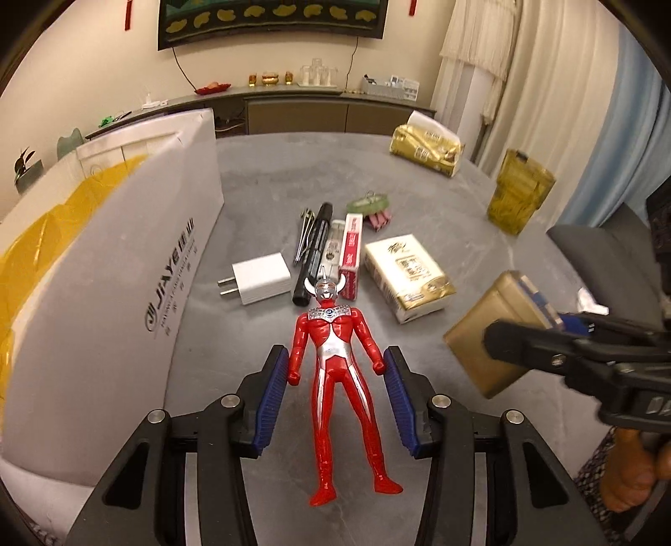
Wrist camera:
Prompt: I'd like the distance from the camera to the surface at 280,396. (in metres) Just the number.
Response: 0.100

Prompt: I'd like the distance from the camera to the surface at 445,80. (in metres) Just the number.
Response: 1.165

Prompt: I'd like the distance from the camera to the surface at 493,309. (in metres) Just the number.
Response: 0.110

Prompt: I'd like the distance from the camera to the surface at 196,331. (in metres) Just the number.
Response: 0.177

